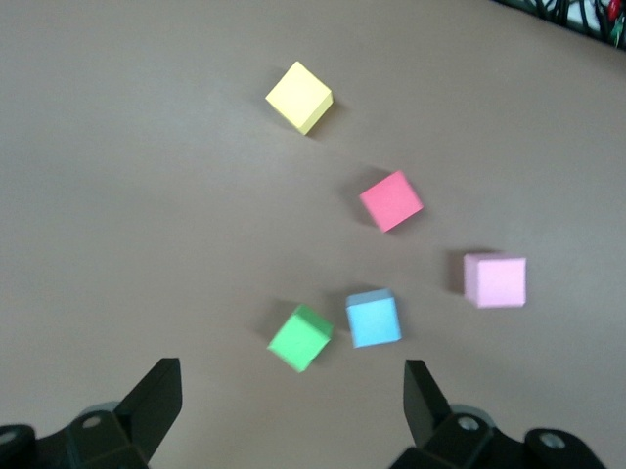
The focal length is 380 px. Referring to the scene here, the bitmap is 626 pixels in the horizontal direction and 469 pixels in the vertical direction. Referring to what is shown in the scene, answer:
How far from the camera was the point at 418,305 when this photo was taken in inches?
22.34

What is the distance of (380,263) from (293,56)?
1.075 ft

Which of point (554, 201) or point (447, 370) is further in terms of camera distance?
point (447, 370)

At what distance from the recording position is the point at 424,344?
0.573 m

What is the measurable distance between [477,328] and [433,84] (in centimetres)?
36.2

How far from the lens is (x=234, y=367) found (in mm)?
602

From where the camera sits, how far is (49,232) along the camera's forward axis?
60.6 centimetres

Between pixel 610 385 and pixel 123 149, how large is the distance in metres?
0.815

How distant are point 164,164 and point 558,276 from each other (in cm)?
60.8

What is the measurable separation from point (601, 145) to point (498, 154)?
0.456 feet

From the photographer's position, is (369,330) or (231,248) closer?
(369,330)

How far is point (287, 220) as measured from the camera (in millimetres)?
572

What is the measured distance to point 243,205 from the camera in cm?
57.5

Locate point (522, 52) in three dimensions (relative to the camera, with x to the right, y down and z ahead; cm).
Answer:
(28.6, -25.8, 52.0)

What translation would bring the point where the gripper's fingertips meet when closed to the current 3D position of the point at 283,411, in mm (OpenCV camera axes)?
(-42, 215, 439)

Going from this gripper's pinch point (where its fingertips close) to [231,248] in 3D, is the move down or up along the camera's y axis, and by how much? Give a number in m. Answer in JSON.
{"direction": "up", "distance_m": 0.047}

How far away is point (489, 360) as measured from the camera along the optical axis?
56.6 centimetres

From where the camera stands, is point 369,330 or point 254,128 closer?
point 369,330

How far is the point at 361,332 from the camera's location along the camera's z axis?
518mm

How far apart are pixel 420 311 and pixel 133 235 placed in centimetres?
45.9

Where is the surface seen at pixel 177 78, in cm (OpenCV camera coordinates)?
(-20.8, -24.0, 56.4)

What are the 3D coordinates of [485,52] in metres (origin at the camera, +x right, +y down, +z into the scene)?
(0.236, -0.260, 0.524)

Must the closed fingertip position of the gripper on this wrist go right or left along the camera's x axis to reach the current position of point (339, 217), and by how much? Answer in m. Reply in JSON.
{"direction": "right", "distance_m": 0.046}

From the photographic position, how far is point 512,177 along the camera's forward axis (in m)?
0.537

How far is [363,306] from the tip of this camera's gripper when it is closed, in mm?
359
